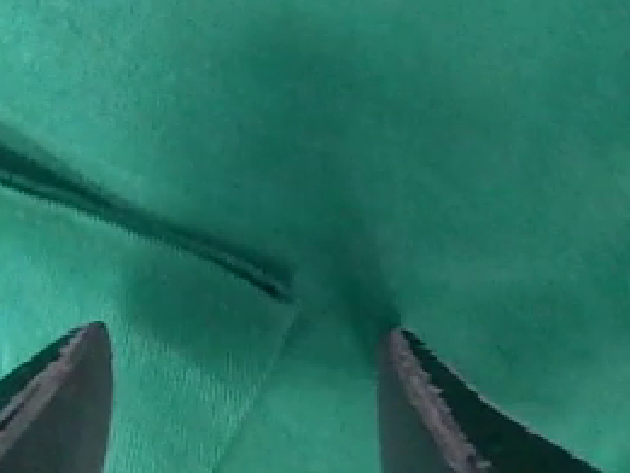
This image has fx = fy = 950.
Question: Let me know the depth of the point at column 32, row 411. In cm, please. Leave out the unit.
Answer: 10.4

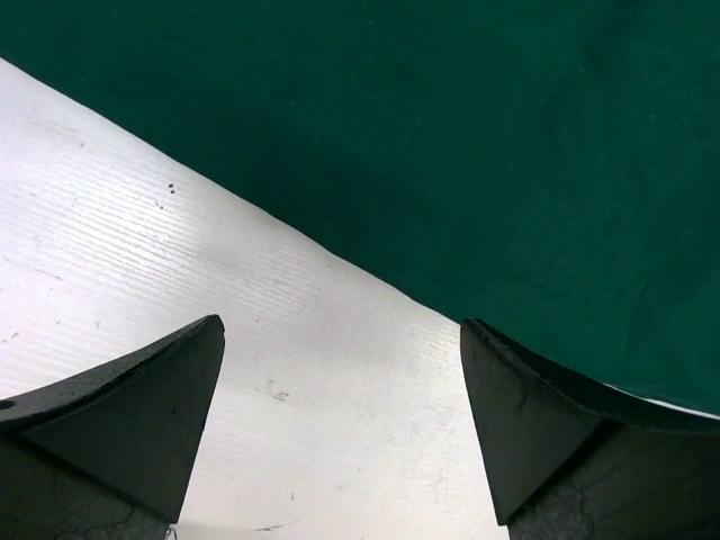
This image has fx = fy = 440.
Question: Let me know the depth of the point at column 371, row 437. In cm, please. Leave out the unit.
Answer: 29.6

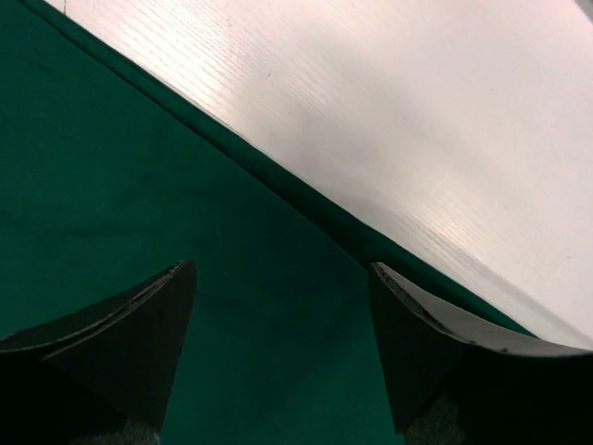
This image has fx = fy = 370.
Question: Let me know the depth of the point at column 447, row 348. In cm, please. Leave out the unit.
Answer: 7.3

